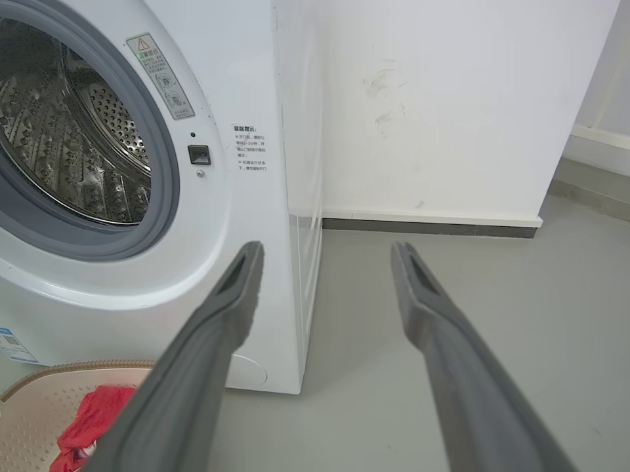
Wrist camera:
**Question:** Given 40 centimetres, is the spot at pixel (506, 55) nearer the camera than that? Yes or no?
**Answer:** No

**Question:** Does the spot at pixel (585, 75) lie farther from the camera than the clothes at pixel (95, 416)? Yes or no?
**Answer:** Yes

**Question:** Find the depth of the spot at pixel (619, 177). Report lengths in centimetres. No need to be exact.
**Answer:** 124

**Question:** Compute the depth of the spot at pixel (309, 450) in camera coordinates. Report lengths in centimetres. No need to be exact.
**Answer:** 54

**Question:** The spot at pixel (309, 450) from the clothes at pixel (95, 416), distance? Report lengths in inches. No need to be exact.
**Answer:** 13

